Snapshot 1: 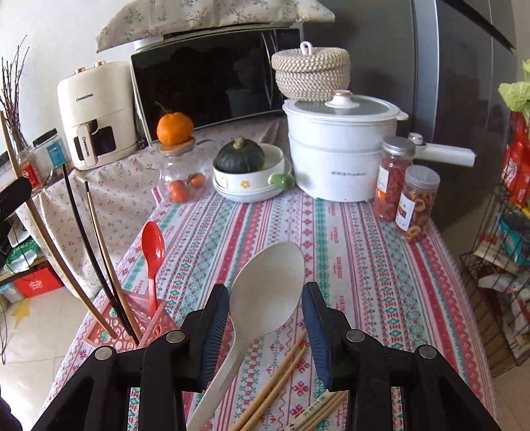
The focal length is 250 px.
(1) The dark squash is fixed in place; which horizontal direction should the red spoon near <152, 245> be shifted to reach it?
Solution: right
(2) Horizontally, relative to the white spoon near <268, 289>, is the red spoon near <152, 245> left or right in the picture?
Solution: left
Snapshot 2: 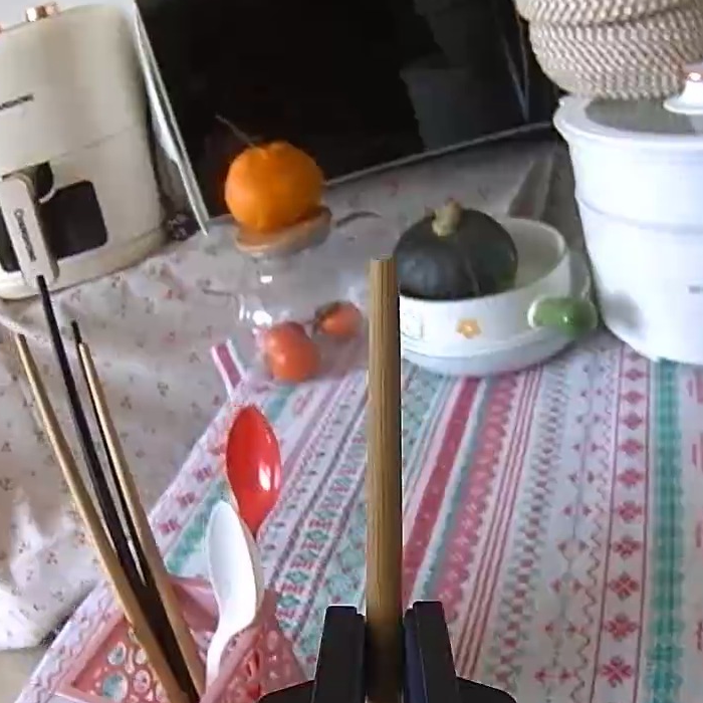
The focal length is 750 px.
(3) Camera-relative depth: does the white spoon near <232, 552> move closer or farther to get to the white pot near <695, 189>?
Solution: farther
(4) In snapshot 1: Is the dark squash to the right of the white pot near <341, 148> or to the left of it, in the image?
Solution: left
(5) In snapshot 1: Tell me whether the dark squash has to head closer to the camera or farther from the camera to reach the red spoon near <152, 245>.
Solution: closer
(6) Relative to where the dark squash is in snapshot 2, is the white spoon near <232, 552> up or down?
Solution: down
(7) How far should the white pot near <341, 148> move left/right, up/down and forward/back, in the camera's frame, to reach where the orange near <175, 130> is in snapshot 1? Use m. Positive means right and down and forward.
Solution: (-0.319, -0.068, 0.073)
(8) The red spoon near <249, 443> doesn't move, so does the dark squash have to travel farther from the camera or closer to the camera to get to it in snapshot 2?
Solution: closer
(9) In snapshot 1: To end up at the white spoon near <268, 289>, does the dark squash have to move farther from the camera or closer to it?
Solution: closer
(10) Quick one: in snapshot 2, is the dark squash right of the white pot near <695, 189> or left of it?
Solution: left
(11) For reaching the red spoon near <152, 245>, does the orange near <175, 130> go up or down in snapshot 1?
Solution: down
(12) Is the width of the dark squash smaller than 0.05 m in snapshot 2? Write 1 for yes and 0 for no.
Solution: 0
